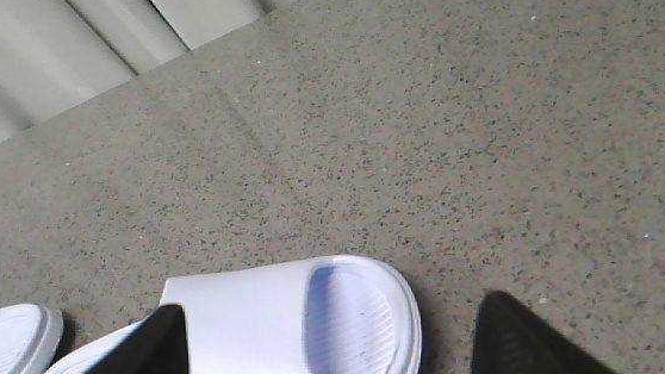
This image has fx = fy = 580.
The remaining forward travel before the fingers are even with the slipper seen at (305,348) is 11.6 cm.
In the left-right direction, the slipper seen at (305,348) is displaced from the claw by 1.1 cm left.
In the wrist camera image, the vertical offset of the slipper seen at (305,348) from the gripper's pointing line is 8.8 cm down.
